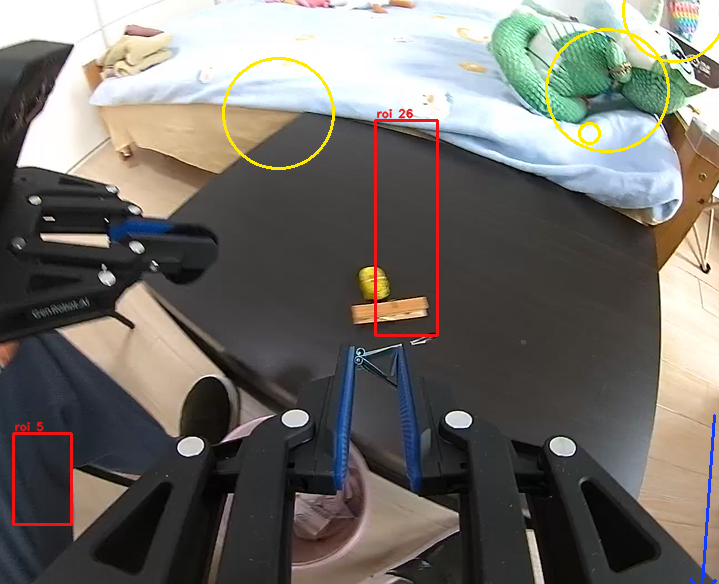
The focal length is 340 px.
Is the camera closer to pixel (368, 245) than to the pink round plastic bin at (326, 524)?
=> Yes
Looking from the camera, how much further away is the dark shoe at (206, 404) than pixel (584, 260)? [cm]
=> Around 26.4 centimetres
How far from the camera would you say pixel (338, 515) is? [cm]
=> Around 47.5 centimetres
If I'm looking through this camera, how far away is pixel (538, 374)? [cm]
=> Around 24.9 centimetres
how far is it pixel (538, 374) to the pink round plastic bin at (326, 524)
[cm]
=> Around 42.6 centimetres
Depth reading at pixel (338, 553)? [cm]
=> Around 30.8 centimetres
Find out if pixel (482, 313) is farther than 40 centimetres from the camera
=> No
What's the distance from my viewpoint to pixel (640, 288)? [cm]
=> Around 28.6 centimetres
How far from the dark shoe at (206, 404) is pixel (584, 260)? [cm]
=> Around 64.9 centimetres
